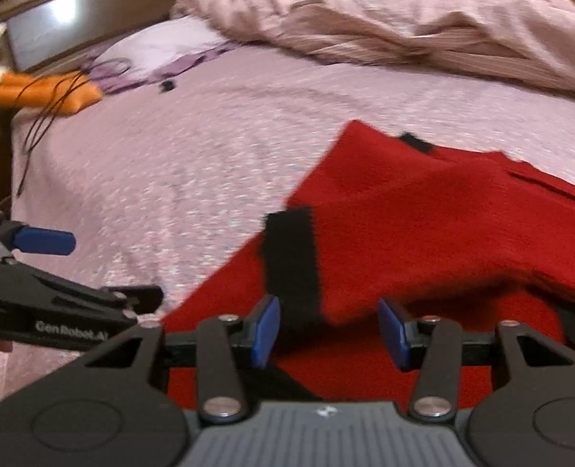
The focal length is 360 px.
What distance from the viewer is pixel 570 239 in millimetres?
227

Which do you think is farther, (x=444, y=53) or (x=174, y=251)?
(x=444, y=53)

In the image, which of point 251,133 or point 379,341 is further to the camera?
point 251,133

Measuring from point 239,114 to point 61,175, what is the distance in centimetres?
28.6

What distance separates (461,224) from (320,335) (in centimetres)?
11.5

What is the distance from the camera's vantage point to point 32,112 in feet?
2.231

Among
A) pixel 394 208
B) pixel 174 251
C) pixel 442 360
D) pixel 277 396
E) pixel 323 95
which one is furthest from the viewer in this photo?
pixel 323 95

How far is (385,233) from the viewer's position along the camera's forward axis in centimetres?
23.9

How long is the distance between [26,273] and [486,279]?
25.0 cm

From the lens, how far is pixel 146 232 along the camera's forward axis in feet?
1.064

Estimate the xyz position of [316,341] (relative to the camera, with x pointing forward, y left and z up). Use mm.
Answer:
(215, -17, -66)

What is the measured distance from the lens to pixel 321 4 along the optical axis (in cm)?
64.6

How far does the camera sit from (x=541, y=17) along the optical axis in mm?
432

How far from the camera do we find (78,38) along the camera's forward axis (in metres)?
0.889

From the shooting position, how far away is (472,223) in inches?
8.28

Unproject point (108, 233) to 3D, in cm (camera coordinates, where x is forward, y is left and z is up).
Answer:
(34.4, 18.8, -0.2)

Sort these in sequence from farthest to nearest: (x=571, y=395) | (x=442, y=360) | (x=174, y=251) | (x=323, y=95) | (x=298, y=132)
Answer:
(x=323, y=95)
(x=298, y=132)
(x=174, y=251)
(x=442, y=360)
(x=571, y=395)

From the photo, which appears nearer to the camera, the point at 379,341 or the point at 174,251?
the point at 379,341

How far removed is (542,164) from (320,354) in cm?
34.3

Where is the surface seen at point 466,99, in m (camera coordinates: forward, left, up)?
(0.487, -0.278, 0.211)

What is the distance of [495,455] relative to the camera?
40mm

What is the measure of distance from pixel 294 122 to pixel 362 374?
14.00 inches

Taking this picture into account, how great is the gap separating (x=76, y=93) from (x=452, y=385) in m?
0.831
